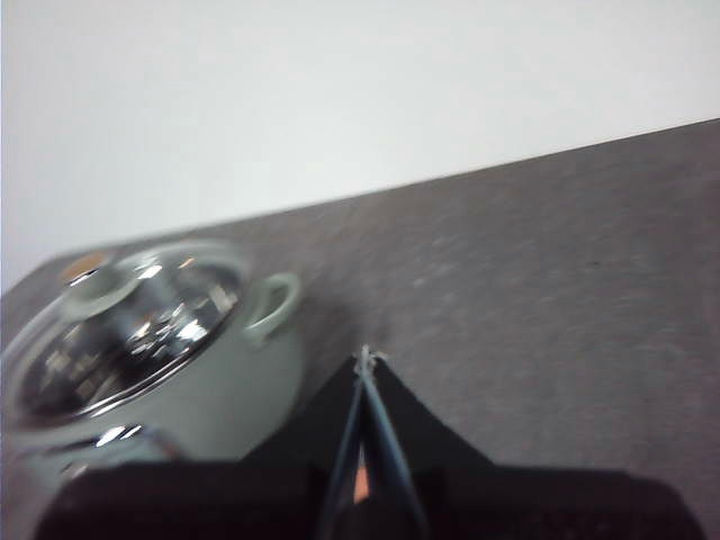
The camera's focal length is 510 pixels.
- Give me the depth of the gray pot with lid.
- It's 0.516 m away.
